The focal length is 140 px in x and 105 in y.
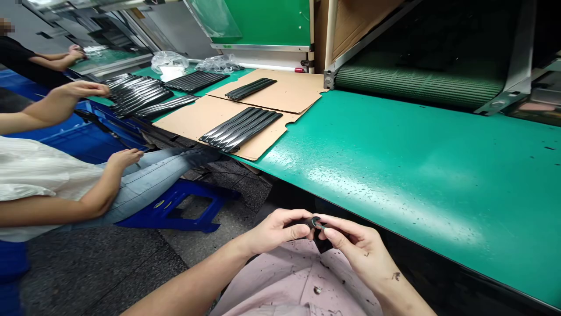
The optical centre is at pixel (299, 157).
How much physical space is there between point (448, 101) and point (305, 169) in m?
0.486

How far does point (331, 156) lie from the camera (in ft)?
1.135

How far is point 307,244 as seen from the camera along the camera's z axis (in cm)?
37.5

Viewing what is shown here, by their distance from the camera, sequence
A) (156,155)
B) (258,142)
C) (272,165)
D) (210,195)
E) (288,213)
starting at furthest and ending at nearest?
1. (210,195)
2. (156,155)
3. (258,142)
4. (272,165)
5. (288,213)

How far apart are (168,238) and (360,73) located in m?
1.942

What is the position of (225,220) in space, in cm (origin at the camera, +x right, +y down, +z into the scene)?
(-61.6, 69.1, 115.7)

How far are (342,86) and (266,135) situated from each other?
0.380 metres

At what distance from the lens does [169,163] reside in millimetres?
660

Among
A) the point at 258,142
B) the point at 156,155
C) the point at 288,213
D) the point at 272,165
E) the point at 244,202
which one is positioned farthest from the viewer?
the point at 244,202

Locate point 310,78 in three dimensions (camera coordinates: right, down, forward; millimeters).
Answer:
(46, -473, 626)

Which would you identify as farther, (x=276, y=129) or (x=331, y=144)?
(x=276, y=129)

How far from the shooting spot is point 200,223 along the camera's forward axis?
961 millimetres

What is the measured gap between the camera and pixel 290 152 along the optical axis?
1.198 feet

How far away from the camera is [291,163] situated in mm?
342

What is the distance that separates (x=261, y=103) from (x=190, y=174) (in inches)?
58.88

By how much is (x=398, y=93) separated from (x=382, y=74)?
0.291 ft

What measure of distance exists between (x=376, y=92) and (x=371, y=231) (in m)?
0.550

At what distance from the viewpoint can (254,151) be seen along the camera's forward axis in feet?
1.214

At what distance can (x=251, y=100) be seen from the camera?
21.23 inches

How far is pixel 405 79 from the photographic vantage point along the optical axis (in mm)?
410

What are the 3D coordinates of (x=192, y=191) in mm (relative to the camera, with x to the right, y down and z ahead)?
(-685, 290, 890)

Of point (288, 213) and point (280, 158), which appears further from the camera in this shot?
point (280, 158)

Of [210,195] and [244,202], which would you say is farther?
[244,202]
